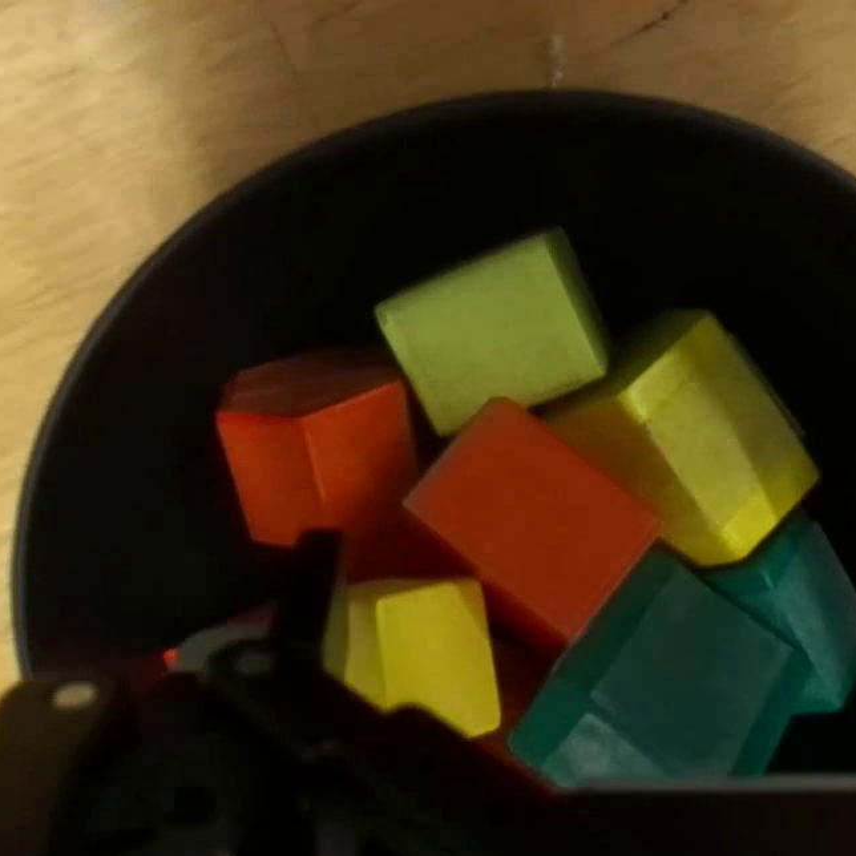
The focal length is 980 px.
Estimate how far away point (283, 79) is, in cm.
19.4
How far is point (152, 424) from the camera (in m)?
0.179
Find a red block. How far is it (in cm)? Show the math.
Position in the image: (535, 517)
Opposite edges: (442, 455), (612, 594)
Size in pixels = √((612 − 442)² + (594 − 455)²) = 220 px
Actual size ≈ 3.8 cm
Depth = focal length × actual size ÷ size in pixels = 980 × 3.8 ÷ 220 = 16.9 cm
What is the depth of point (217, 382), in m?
0.189
